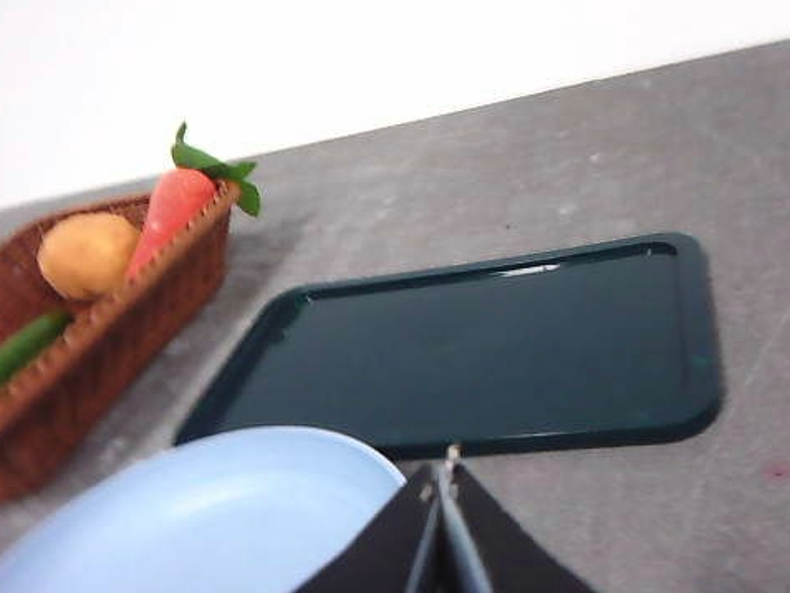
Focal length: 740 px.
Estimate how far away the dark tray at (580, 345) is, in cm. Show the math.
Actual span ≈ 26.7 cm
Edge pixels: (200, 401), (712, 330)
Span in pixels = √((712 - 200)² + (401 - 330)²) = 517 px
Distance = focal length · actual span / span in pixels = 740 · 26.7 / 517 = 38.2 cm
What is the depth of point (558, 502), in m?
0.288
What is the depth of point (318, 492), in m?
0.316
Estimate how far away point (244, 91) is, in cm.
77.7
